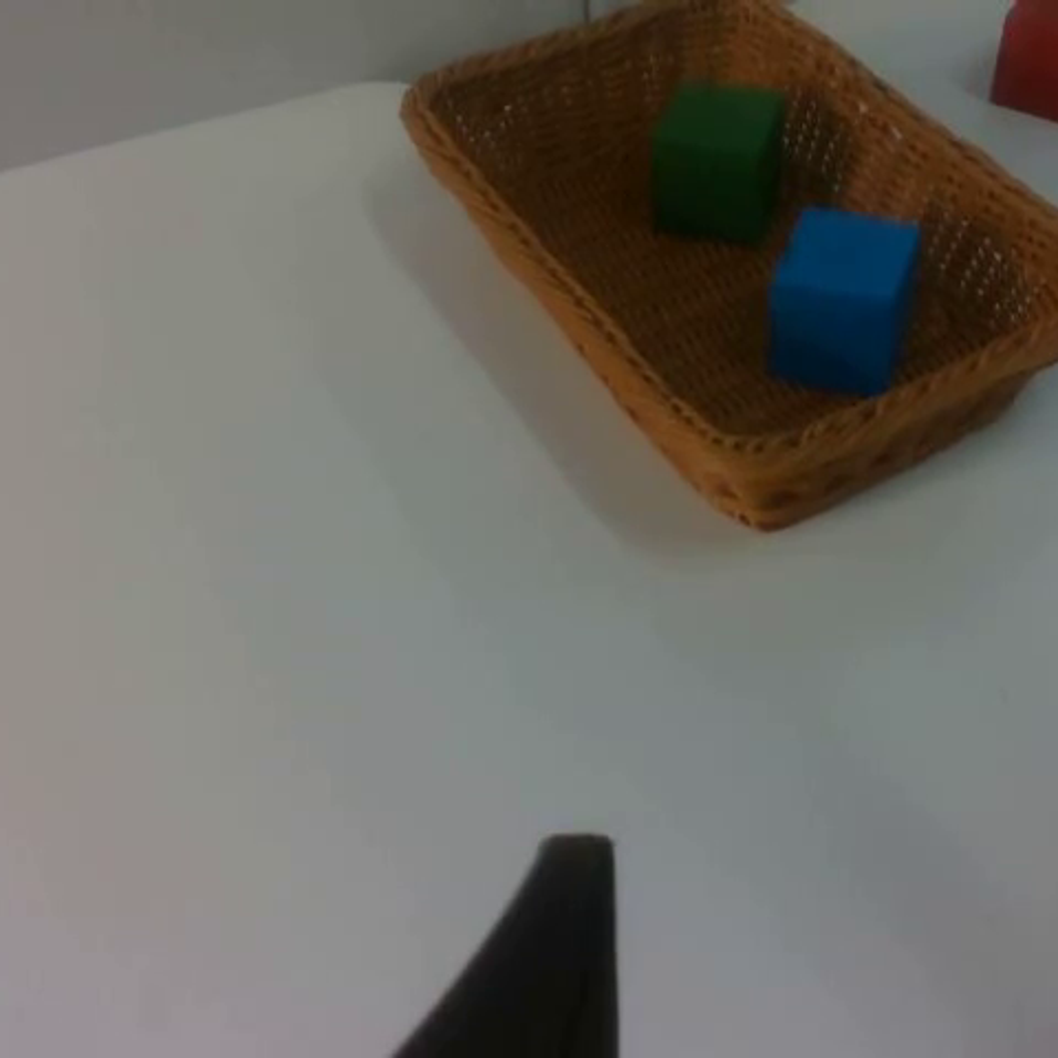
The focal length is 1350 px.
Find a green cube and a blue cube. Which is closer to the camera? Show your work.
Green cube: at (719, 131), depth ≈ 59.0 cm
Blue cube: at (843, 285), depth ≈ 51.8 cm
Comparison: 51.8 < 59.0
Closer to the camera: blue cube
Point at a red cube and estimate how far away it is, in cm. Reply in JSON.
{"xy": [1056, 60], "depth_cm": 67.3}
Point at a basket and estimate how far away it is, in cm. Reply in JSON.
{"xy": [534, 131], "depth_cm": 64.6}
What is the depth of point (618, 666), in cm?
48.1
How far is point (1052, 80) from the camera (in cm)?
68.2
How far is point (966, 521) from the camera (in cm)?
52.4
